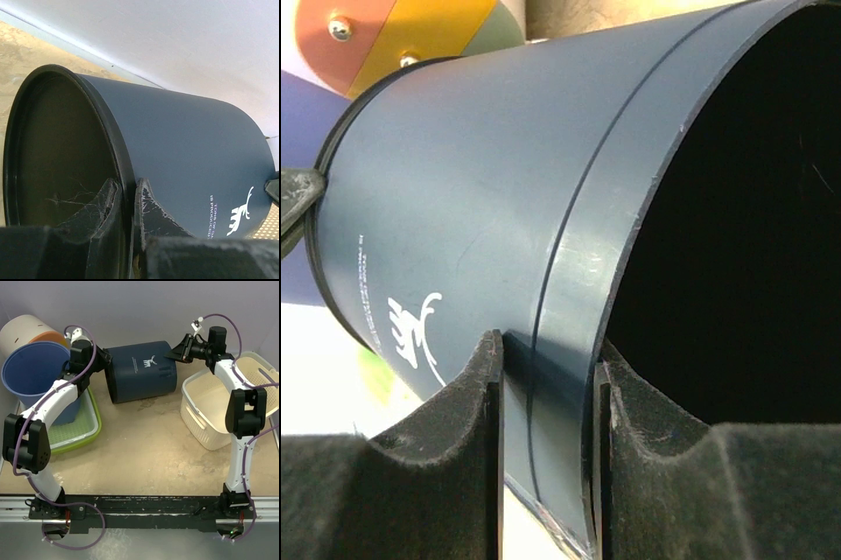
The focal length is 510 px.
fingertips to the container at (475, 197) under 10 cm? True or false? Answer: True
